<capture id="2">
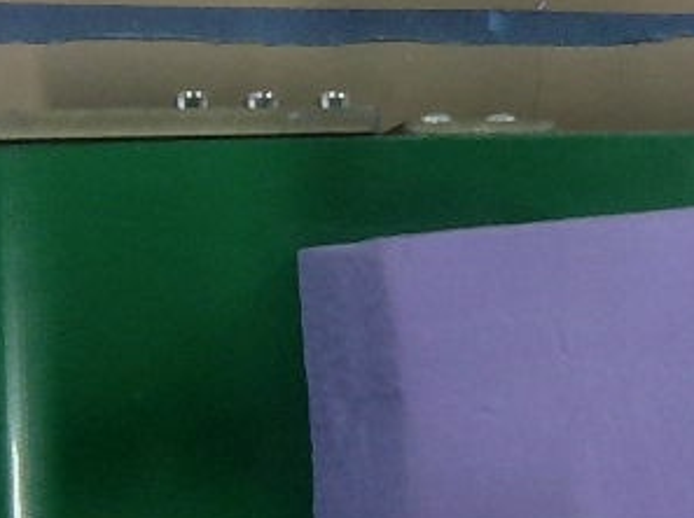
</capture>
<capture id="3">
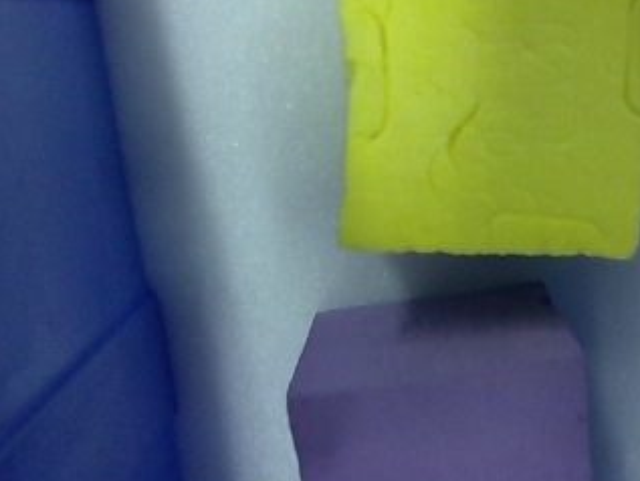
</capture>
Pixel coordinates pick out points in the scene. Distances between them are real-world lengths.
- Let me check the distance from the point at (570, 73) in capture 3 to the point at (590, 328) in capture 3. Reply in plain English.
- The vector from the point at (570, 73) in capture 3 to the point at (590, 328) in capture 3 has a length of 9.5 centimeters.
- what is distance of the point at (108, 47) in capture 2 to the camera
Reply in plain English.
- The z-distance from the camera to the point at (108, 47) in capture 2 is 26.8 centimeters.
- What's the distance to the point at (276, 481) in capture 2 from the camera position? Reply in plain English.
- By my estimate, the point at (276, 481) in capture 2 is 20.7 centimeters from the camera.
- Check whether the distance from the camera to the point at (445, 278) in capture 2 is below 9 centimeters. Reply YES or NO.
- NO
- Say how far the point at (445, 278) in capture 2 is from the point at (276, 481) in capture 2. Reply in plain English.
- Going straight from the point at (445, 278) in capture 2 to the point at (276, 481) in capture 2 covers 6.7 centimeters.
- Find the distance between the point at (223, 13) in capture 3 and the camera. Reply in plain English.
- The estimated depth of the point at (223, 13) in capture 3 from the camera is 22.9 centimeters.
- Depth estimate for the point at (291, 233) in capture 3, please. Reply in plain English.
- The distance from the camera to the point at (291, 233) in capture 3 is 24.0 centimeters.
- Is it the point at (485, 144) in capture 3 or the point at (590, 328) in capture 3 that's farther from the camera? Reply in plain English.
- For the point at (485, 144) in capture 3 versus the point at (590, 328) in capture 3, the deeper object is the point at (590, 328) in capture 3.
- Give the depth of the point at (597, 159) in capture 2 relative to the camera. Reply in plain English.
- The point at (597, 159) in capture 2 sits 22.3 centimeters from the camera.
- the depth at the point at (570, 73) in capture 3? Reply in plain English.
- The distance from the camera to the point at (570, 73) in capture 3 comes out to 16.3 centimeters.
